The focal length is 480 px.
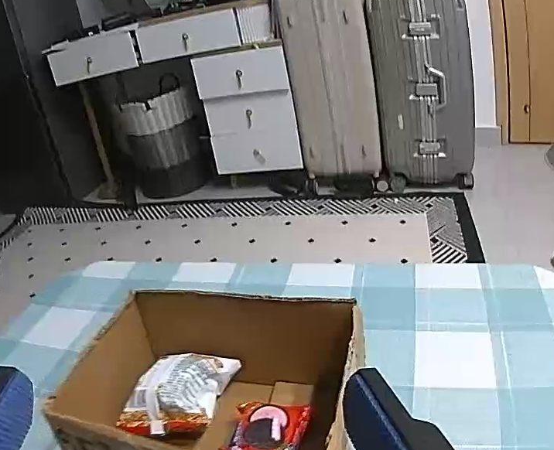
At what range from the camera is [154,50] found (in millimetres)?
1681

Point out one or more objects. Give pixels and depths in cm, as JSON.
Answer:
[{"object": "open cardboard box", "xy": [244, 322], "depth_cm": 38.3}, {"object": "orange-and-white snack bag", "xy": [178, 391], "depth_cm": 34.8}, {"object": "red cookie packet", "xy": [267, 434], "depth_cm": 31.9}]

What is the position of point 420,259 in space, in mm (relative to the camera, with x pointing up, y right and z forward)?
(-95, 423, 1350)

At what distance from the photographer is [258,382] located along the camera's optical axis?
1.355 ft

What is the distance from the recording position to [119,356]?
371 millimetres

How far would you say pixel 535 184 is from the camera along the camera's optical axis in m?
1.676

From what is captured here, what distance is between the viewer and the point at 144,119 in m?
1.835

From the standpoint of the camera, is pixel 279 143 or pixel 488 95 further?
pixel 488 95

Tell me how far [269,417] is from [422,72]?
4.782ft

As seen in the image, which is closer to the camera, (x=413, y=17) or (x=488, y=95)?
(x=413, y=17)

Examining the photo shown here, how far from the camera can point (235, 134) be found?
5.964 ft

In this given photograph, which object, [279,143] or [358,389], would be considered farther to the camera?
[279,143]

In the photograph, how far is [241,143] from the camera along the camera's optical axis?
1.837 meters

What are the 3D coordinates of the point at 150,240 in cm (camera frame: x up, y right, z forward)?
(-5.7, -45.8, 168.7)

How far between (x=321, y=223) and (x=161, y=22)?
943 millimetres

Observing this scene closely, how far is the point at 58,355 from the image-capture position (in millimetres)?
486

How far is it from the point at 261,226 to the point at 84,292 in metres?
1.080

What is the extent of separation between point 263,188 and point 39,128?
40.68 inches
